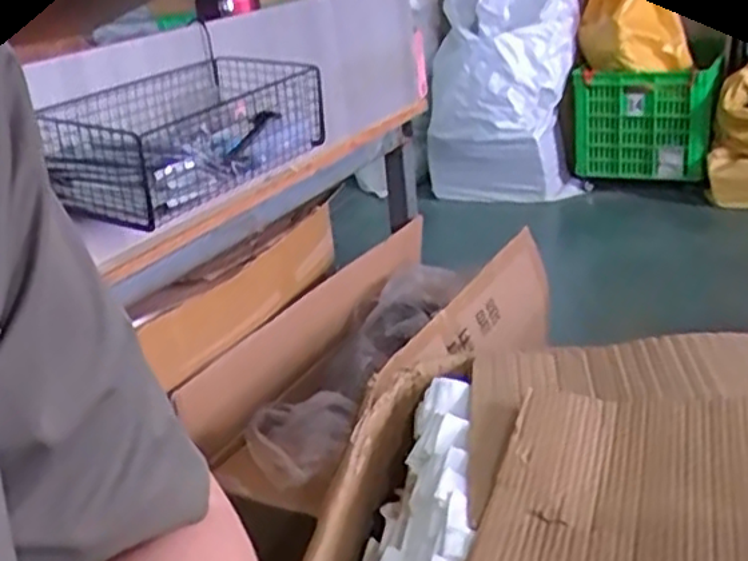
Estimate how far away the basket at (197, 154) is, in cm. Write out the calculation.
Edge pixels: (51, 182), (322, 102)
Physical size ≈ 28.3 cm
Size in the image = √((322 − 51)² + (182 − 102)²) = 283 px
Focal length ≈ 800 px
Depth = focal length × physical size / size in the image = 800 × 28.3 / 283 = 80.0 cm
